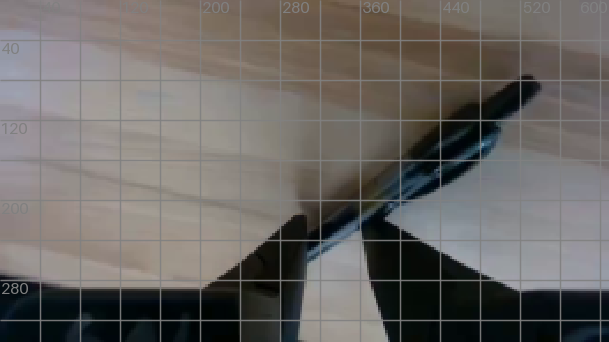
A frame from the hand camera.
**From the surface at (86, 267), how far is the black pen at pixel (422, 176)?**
0.147 metres

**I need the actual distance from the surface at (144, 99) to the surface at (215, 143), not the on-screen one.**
0.026 metres

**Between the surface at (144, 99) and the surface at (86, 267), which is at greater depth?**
the surface at (86, 267)

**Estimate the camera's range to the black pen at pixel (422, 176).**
0.093 metres

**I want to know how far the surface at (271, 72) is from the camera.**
0.090 metres

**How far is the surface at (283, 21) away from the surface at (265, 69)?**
0.014 metres

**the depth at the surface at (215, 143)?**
0.102 metres

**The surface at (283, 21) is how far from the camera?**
0.084 metres

